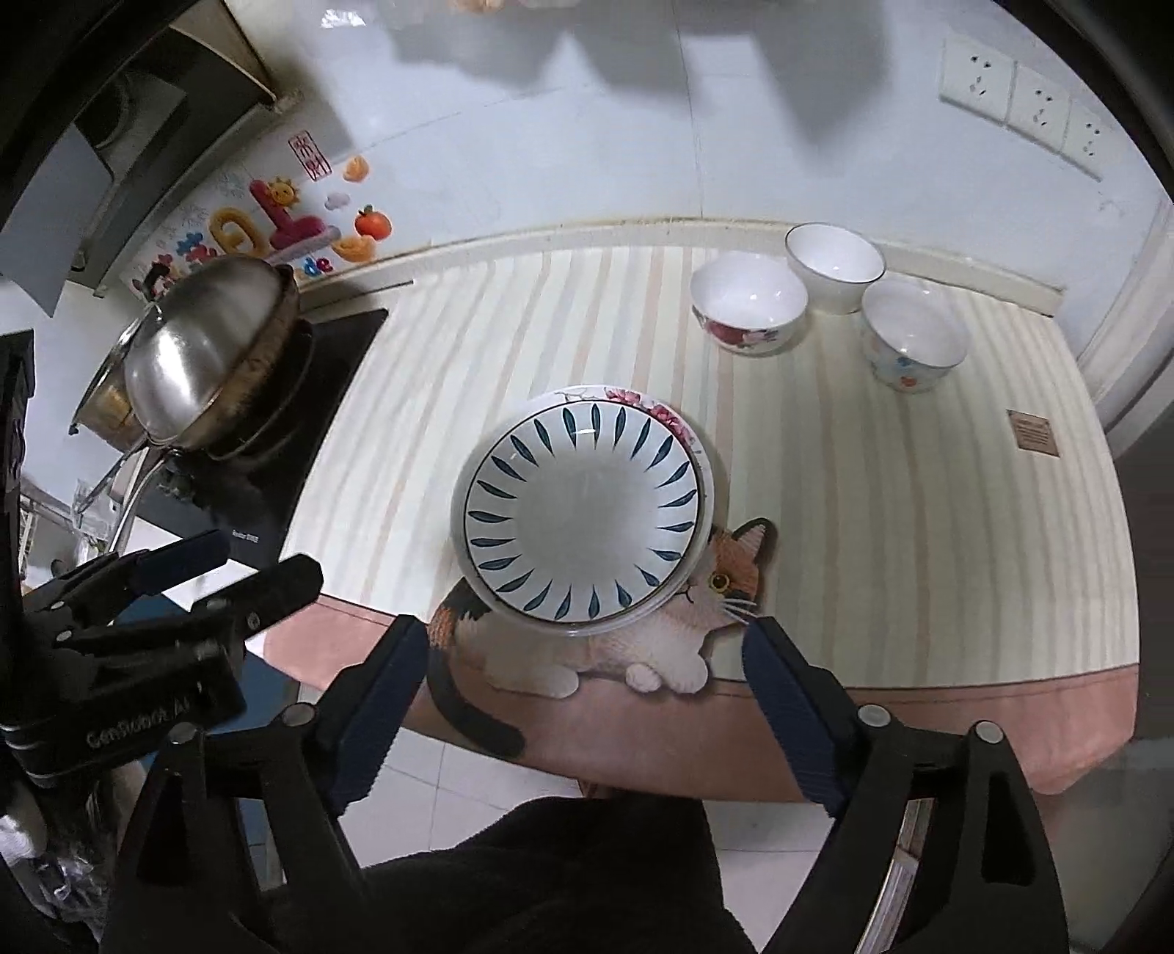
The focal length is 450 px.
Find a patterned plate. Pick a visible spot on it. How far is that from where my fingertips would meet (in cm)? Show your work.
Where the fingertips would meet: pixel (586, 622), depth ≈ 12.9 cm
Patterned plate: pixel (585, 508), depth ≈ 35.3 cm
Forward = object depth - fingertip depth = 35.3 - 12.9 = 22.4 cm
Right of the fingertips ≈ 0.1 cm
Down from the fingertips ≈ -2.9 cm
Total distance = sqrt(forward^2 + right^2 + down^2) = sqrt(22.4^2 + 0.1^2 + (-2.9)^2) = 22.6 cm
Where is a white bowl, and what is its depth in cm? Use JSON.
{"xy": [748, 299], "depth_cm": 43.2}
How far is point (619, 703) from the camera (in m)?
0.30
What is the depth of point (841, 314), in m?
0.40
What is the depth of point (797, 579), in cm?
31.2
